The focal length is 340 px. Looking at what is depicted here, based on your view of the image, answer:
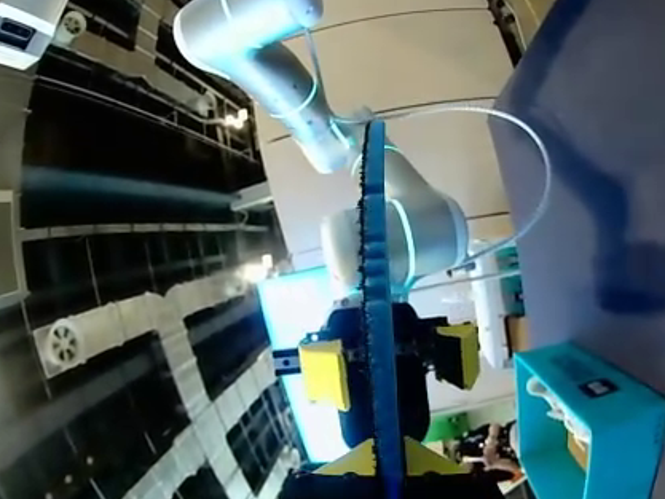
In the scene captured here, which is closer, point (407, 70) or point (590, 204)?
point (590, 204)

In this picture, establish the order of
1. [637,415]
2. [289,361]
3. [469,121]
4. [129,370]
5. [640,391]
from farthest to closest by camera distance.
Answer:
[129,370] > [469,121] > [640,391] > [637,415] > [289,361]

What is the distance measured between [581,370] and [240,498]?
269.82 inches

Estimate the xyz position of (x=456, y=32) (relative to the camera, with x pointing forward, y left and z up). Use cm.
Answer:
(193.1, -77.1, 159.6)

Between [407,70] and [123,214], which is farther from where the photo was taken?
[123,214]

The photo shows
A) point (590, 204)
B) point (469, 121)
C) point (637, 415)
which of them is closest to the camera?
point (637, 415)

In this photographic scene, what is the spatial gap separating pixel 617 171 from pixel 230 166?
7.905 m

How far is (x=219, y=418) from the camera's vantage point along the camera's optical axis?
5480 mm

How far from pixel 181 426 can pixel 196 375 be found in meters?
0.989

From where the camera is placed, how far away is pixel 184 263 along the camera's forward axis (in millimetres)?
5840

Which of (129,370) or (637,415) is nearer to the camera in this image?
(637,415)

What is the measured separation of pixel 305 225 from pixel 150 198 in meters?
4.326

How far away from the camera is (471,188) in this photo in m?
2.074

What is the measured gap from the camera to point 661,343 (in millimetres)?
275

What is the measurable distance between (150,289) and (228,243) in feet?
7.908

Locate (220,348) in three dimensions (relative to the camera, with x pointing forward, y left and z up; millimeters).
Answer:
(6145, 2233, -1820)

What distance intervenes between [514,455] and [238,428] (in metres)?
5.603

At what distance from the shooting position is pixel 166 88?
5.583 m

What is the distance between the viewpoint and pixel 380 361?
82 mm

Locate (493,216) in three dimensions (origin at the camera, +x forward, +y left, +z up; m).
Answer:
(2.064, -1.054, 0.254)

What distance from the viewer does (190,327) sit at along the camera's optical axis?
559.3 cm

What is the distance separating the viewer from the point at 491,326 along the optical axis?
1.759 m

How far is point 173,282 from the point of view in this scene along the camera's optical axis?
546.5 centimetres
